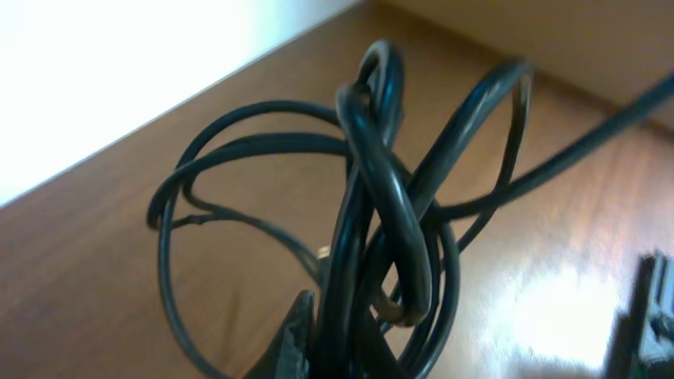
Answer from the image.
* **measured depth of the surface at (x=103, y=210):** 0.47m
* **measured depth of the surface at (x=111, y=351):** 0.37m
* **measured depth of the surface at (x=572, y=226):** 0.52m
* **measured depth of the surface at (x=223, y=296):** 0.42m
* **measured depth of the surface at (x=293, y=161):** 0.55m
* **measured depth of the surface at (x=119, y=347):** 0.38m
